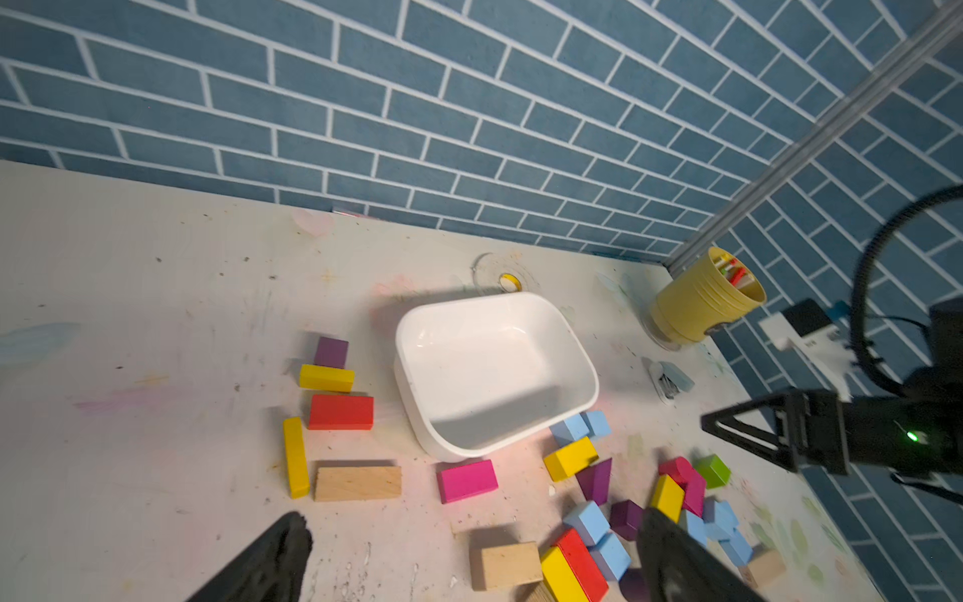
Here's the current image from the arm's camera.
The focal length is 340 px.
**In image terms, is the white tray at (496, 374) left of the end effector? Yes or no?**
no

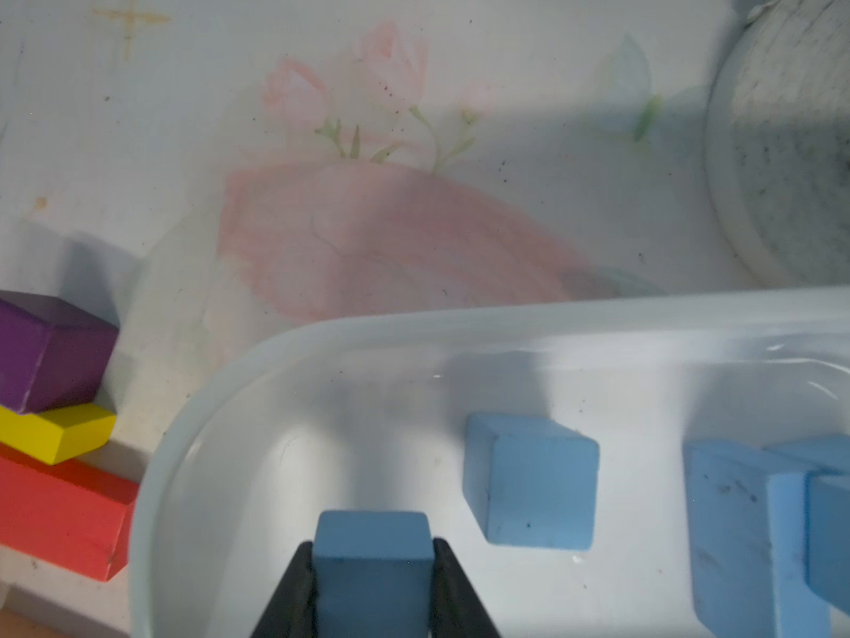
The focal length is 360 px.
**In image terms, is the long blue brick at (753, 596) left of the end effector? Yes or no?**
no

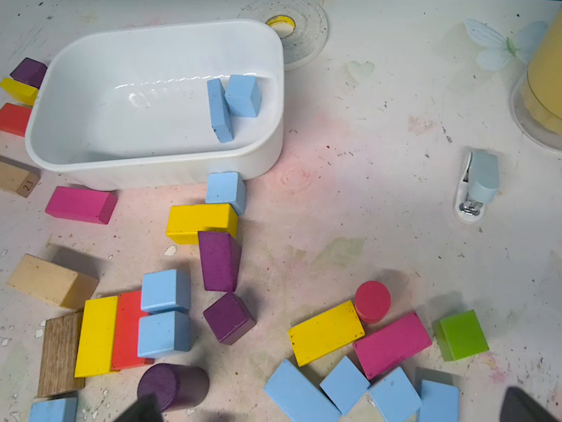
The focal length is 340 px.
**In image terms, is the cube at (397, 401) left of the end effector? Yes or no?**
no

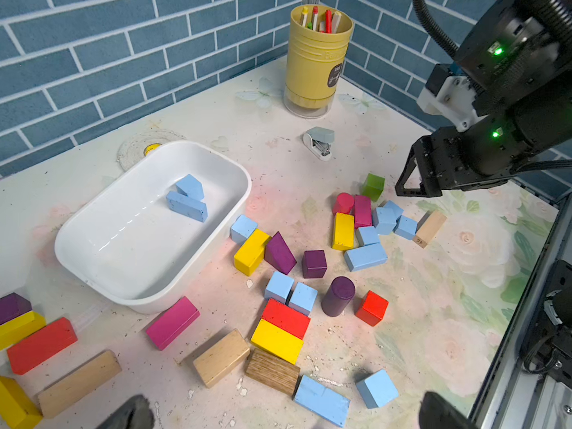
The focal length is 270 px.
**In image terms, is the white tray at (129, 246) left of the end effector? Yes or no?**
yes

